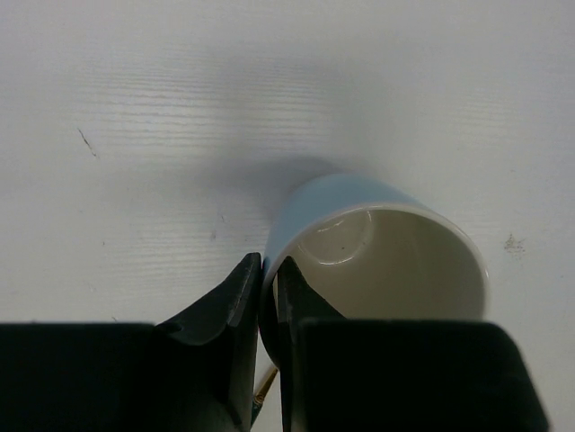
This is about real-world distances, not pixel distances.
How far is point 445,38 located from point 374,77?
0.048 m

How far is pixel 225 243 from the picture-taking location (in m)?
0.225

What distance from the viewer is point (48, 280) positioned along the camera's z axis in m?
0.217

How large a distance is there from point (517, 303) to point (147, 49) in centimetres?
31.3

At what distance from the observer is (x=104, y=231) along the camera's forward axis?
213 millimetres

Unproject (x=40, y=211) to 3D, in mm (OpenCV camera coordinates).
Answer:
(-143, -6, 204)

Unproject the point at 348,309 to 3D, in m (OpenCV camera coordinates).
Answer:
(0.034, 0.047, 0.187)

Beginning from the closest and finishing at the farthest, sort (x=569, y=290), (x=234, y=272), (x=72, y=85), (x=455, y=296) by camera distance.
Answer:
(x=234, y=272)
(x=455, y=296)
(x=72, y=85)
(x=569, y=290)

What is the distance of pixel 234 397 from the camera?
3.43 inches

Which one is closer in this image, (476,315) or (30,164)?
(476,315)

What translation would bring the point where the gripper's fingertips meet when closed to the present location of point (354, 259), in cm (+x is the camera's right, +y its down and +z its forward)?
(4.8, 0.6, 6.2)

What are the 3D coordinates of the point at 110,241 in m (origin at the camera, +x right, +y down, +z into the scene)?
(-0.107, 0.012, 0.215)

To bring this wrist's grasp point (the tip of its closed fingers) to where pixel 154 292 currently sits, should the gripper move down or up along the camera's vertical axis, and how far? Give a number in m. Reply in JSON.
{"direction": "down", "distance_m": 0.029}

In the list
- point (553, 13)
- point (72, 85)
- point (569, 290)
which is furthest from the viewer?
point (569, 290)

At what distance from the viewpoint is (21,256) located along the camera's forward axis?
211mm

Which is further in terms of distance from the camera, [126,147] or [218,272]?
[218,272]

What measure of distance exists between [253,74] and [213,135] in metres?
0.041

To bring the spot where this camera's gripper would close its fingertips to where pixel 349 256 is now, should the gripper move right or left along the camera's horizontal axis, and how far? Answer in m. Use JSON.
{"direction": "right", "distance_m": 0.045}

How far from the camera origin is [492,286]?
0.265 metres

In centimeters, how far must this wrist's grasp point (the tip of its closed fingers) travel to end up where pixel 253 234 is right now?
7.8

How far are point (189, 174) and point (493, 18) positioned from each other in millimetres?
203

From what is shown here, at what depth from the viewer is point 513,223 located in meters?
0.250

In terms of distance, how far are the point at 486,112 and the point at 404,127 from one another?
0.181ft

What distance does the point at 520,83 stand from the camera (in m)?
0.219

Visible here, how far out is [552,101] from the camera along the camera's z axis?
0.740 feet

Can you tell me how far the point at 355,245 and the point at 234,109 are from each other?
106 millimetres

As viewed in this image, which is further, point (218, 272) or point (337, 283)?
point (218, 272)
